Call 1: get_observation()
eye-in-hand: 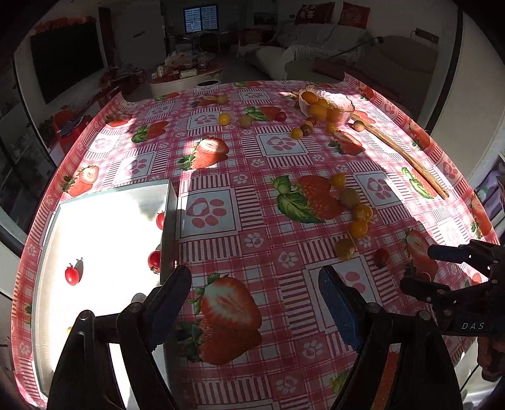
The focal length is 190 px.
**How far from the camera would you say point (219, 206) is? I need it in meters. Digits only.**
0.228

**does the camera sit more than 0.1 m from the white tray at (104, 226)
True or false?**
True

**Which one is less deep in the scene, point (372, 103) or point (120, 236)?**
point (120, 236)

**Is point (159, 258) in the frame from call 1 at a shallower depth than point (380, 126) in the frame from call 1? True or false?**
True

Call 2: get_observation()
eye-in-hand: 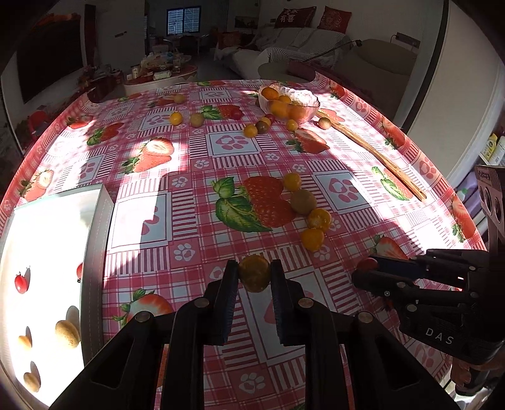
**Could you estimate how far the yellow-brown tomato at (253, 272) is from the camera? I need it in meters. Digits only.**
0.110

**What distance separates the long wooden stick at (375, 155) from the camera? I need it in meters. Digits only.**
0.307

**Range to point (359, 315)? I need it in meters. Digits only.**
0.066

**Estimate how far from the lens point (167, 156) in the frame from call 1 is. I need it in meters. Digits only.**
0.290

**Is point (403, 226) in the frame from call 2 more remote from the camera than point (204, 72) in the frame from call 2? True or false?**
False

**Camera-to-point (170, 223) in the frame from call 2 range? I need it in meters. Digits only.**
0.181

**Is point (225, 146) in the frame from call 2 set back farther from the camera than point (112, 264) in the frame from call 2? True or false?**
True

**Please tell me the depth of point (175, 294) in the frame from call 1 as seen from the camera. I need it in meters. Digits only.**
0.088

